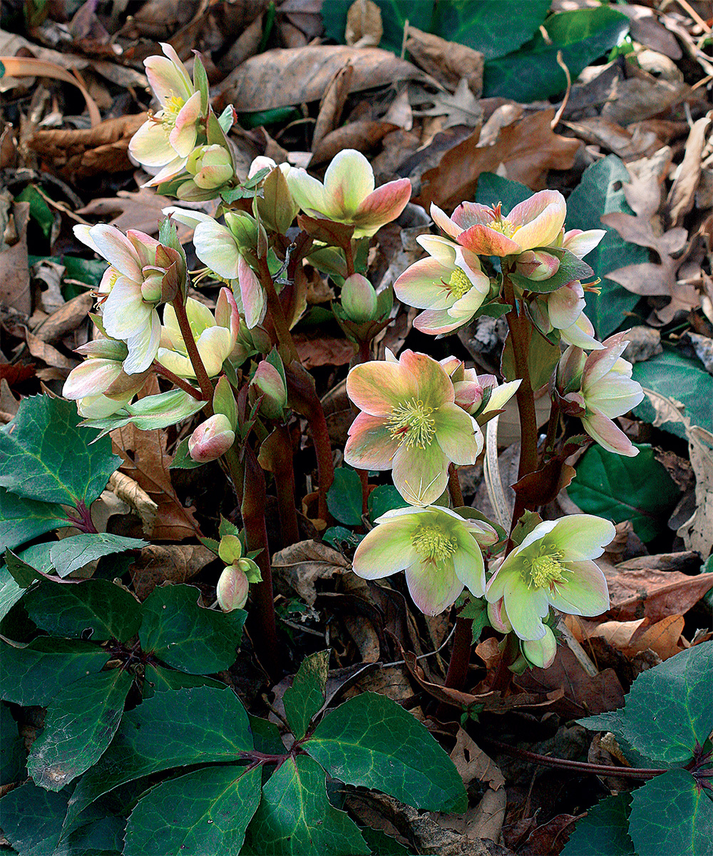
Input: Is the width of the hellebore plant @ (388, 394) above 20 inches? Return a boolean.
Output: false
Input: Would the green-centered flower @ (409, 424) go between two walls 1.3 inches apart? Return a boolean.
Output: false
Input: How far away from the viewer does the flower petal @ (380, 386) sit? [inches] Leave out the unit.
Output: 18.9
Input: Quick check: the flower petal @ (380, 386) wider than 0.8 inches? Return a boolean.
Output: true
